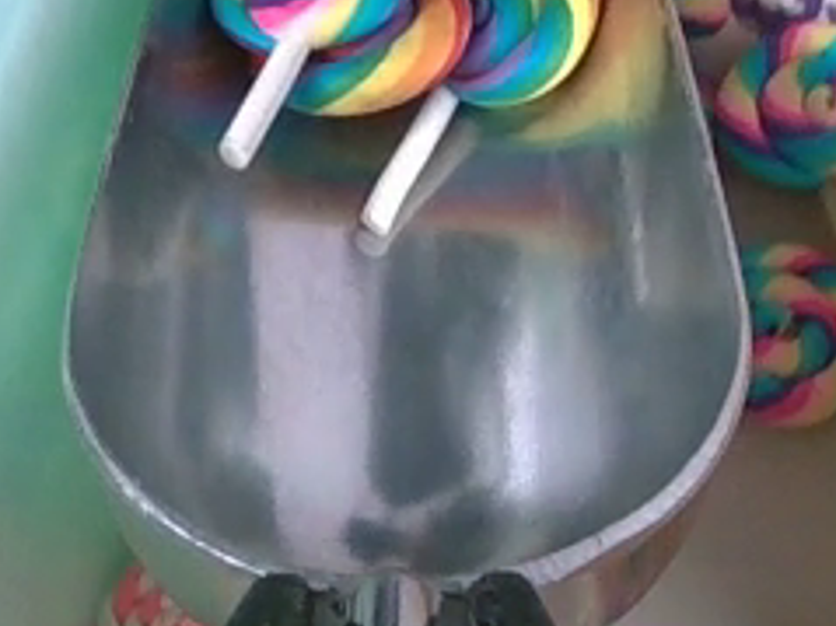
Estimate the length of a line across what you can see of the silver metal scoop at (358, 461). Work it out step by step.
Real size ≈ 5.0 cm
Opposite edges: (121, 513), (744, 379)
Size in the image = sqrt((744 - 121)^2 + (513 - 379)^2) = 637 px
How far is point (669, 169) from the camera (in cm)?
13.3
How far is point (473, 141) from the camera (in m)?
0.15
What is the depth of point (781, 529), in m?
0.18
